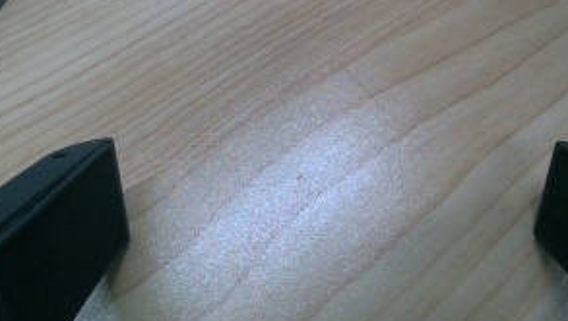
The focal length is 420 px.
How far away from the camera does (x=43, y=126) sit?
0.109m

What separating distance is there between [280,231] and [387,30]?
6.5 cm

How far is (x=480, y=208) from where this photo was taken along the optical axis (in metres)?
0.097

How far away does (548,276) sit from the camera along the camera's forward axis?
91 mm

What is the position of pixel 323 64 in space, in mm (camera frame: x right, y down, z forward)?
(11, -26, 114)

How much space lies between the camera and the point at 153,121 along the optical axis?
10.8 centimetres

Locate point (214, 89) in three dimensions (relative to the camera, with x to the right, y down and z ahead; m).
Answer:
(-0.018, -0.019, 0.112)

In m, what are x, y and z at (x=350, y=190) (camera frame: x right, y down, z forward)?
(0.016, 0.007, 0.100)

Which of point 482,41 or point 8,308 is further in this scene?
point 482,41

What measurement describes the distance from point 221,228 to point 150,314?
2.3 cm

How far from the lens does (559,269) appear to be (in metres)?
0.091

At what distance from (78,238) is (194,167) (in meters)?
0.037

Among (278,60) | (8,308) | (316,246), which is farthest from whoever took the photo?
(278,60)

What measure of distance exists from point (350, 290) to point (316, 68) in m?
0.058

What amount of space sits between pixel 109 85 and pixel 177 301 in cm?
5.9

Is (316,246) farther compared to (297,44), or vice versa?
(297,44)

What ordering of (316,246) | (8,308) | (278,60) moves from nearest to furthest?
(8,308) → (316,246) → (278,60)

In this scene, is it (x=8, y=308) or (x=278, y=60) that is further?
(x=278, y=60)

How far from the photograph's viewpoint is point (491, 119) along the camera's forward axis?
0.348 feet

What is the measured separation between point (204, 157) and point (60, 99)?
42mm

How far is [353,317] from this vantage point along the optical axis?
89 millimetres

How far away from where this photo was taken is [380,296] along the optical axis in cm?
9.0

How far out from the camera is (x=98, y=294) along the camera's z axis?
92 millimetres
